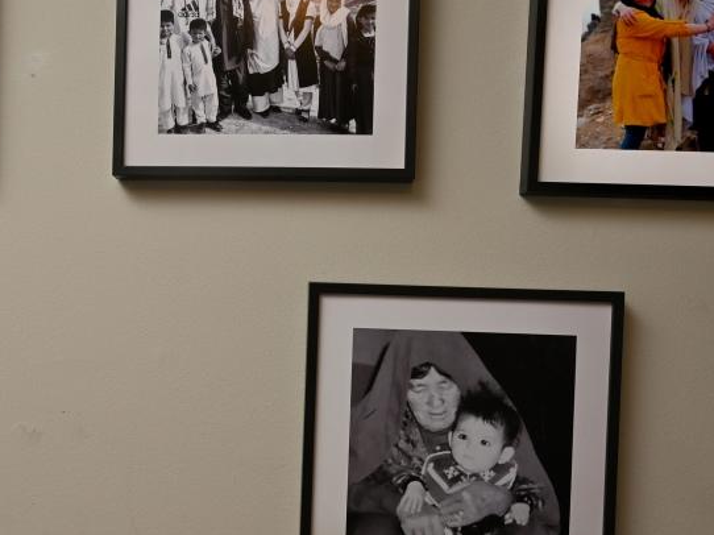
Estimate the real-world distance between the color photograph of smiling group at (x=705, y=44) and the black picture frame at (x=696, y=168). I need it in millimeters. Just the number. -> 152
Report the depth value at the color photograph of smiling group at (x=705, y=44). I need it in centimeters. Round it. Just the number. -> 136
